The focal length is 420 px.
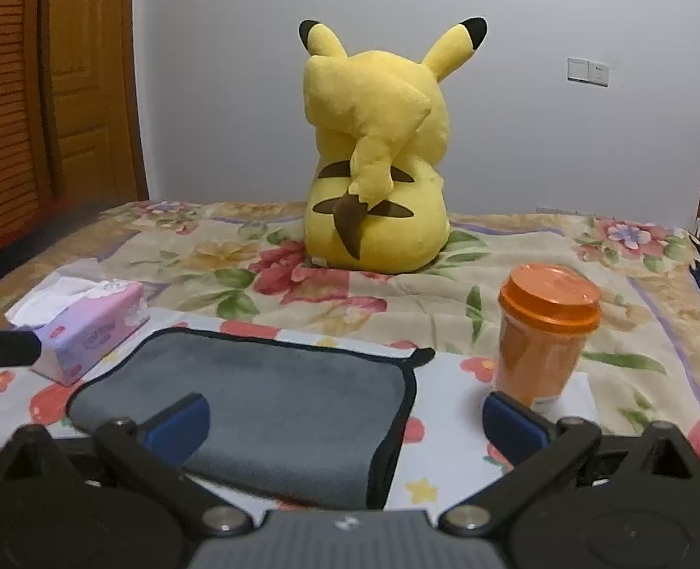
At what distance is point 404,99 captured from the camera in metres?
0.55

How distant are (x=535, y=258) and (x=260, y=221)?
0.59 metres

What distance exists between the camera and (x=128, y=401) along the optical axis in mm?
333

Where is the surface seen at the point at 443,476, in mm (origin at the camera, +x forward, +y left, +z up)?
(290, -73, -148)

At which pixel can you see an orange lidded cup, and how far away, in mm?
[546,335], 268 mm

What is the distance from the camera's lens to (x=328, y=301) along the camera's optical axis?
59.0 centimetres

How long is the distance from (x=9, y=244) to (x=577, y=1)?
1938mm

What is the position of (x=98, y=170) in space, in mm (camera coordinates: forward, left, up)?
(1575, 1133, 523)

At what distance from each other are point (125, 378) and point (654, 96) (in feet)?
6.08

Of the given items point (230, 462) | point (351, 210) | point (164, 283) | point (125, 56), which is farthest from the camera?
point (125, 56)

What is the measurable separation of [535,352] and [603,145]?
1.50 m

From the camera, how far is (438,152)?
679 millimetres

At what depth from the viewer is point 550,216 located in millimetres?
844

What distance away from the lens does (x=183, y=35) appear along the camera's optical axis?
1.54m

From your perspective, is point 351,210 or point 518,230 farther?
point 518,230

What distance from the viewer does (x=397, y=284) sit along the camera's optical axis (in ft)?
2.05

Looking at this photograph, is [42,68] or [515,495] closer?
[515,495]

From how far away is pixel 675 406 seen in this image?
34.3 cm
